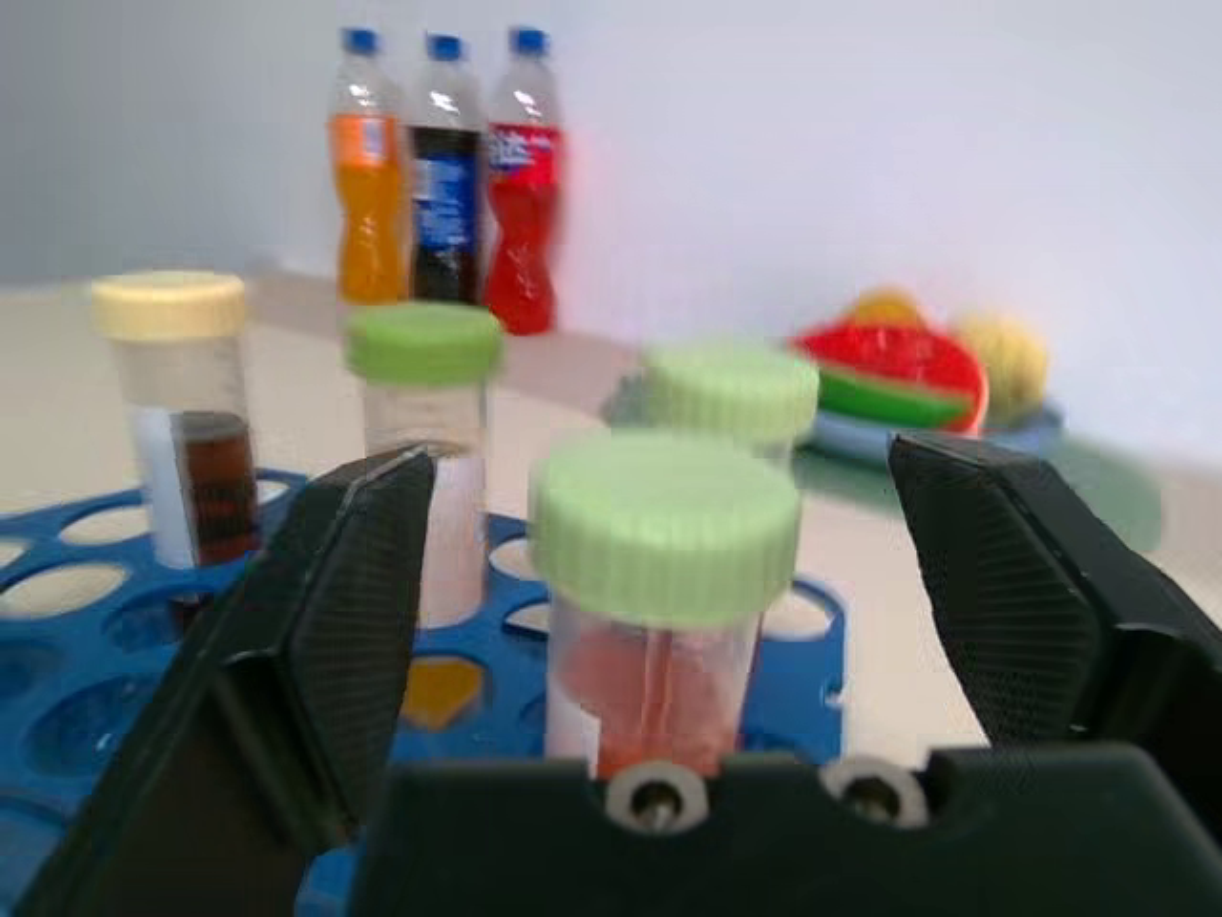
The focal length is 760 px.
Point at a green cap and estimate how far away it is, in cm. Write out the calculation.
Location: (659, 530)
Edges: (531, 515), (795, 544)
Span in pixels = sqrt((795 - 531)**2 + (544 - 515)**2) = 266 px
Physical span ~ 3.1 cm
Distance = focal length * physical span / span in pixels = 760 * 3.1 / 266 = 8.9 cm
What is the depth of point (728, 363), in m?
0.153
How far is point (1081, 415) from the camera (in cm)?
51.6
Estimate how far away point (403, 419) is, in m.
0.167
